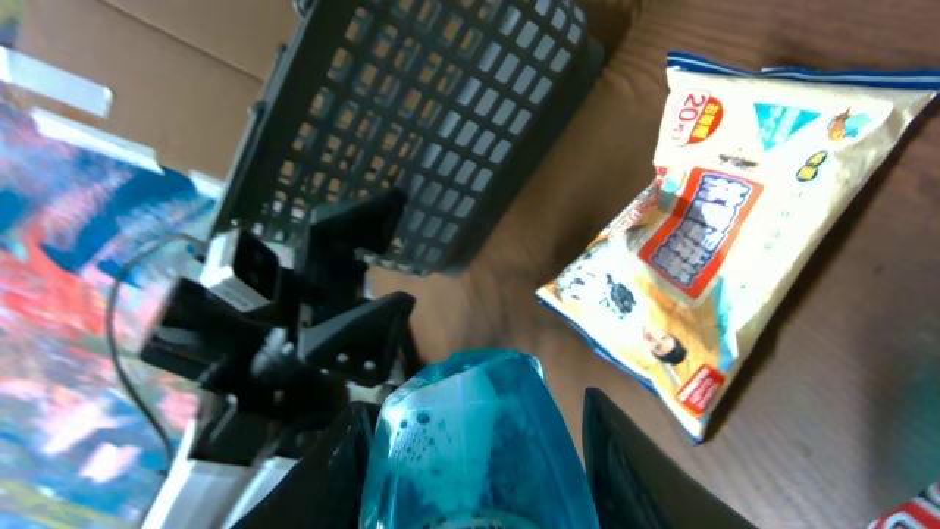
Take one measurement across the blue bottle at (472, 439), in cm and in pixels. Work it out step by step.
True size ~ 3.5 cm
Endpoints: (375, 439), (570, 439)
Size in the image = 570 - 375 = 195 px
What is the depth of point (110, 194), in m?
0.818
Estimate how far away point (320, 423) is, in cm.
42.0
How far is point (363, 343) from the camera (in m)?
0.309
